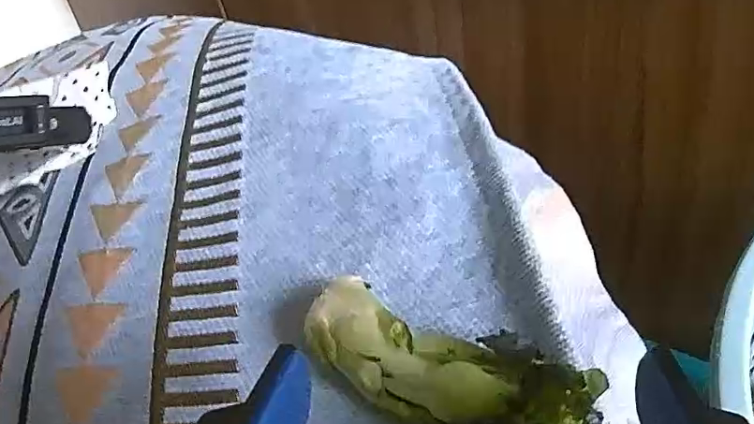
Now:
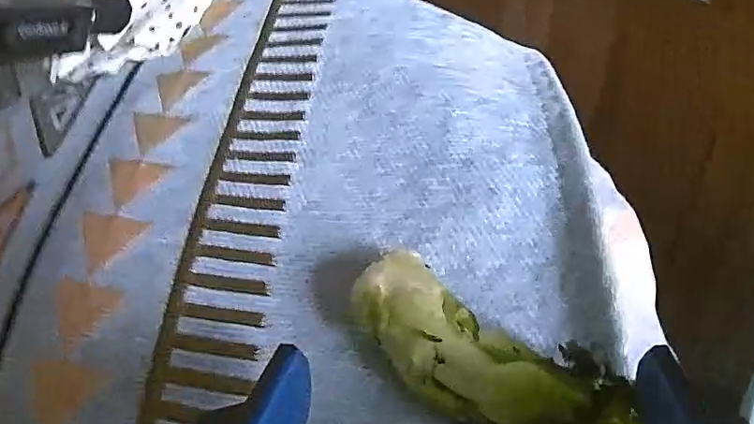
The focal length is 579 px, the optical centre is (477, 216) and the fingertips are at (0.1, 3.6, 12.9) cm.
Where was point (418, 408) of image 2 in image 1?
[381, 418]
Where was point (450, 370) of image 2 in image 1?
[397, 381]
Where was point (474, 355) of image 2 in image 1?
[414, 364]
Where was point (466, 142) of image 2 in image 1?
[387, 163]
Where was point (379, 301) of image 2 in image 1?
[325, 333]
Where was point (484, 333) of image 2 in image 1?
[421, 341]
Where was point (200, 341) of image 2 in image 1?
[187, 395]
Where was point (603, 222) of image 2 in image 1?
[524, 207]
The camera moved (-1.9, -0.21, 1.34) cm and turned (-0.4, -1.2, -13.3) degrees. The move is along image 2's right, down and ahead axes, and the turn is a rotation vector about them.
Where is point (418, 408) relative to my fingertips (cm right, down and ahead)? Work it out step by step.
Match in image 1: (381, 418)
Lens distortion: small
With the camera's turn undone = (381, 418) rotated by (0.4, 1.2, 13.3) degrees = (350, 387)
Shift in x = 350 - 418 = -68 px
Pixels from centre = 350 - 477 = -127 px
Depth = (focal length * move right - pixels from centre * move ahead) / shift = (579 * (-1.9) - (-127) * 1.34) / (-68) = (-1100.1 - (-170.18)) / (-68) = -929.92 / (-68) = 13.7 cm
Right of the camera: about -1.5 cm
Down from the camera: about 4.7 cm
From the fingertips = (right, down, depth) - fingertips = (-1.5, 4.7, 13.7) - (0.1, 3.6, 12.9) = (-1.6, 1.1, 0.8) cm
Between the fingers? maybe
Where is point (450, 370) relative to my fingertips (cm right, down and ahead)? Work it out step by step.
Match in image 1: (397, 381)
Lens distortion: small
With the camera's turn undone = (397, 381) rotated by (0.4, 1.2, 13.3) degrees = (374, 355)
Shift in x = 374 - 450 = -76 px
Pixels from centre = 374 - 477 = -103 px
Depth = (focal length * move right - pixels from centre * move ahead) / shift = (579 * (-1.9) - (-103) * 1.34) / (-76) = (-1100.1 - (-138.02)) / (-76) = -962.08 / (-76) = 12.7 cm
Right of the camera = (x - centre x) * depth / focal length = (450 - 477) * 12.7 / 579 = -0.6 cm
Down from the camera = (y - centre y) * depth / focal length = (370 - 216) * 12.7 / 579 = 3.4 cm
From the fingertips = (right, down, depth) - fingertips = (-0.6, 3.4, 12.7) - (0.1, 3.6, 12.9) = (-0.7, -0.2, -0.2) cm
Between the fingers? yes
